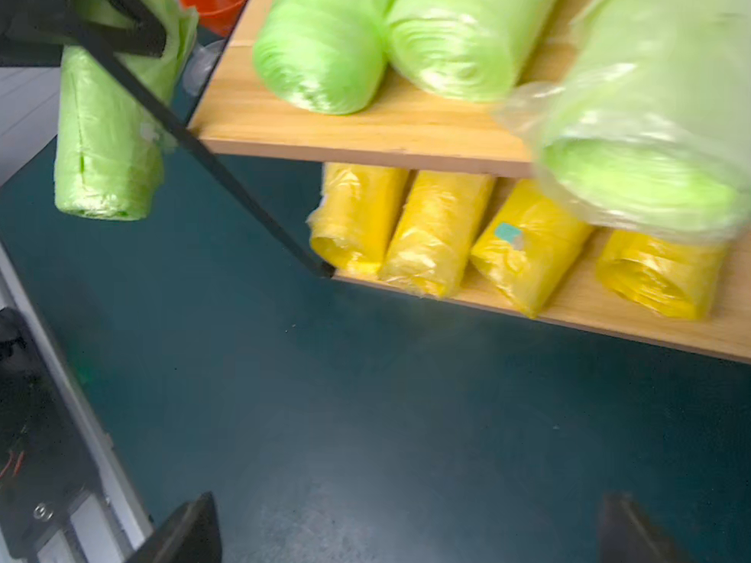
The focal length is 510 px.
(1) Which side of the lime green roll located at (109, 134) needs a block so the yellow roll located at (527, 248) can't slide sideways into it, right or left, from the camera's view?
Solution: Right
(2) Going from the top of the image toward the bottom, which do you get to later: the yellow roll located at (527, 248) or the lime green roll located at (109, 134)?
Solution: The yellow roll
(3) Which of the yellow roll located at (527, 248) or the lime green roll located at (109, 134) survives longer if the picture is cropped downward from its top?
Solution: The yellow roll
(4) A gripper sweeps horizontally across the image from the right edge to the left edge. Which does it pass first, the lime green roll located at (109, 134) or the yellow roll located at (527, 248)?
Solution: The yellow roll
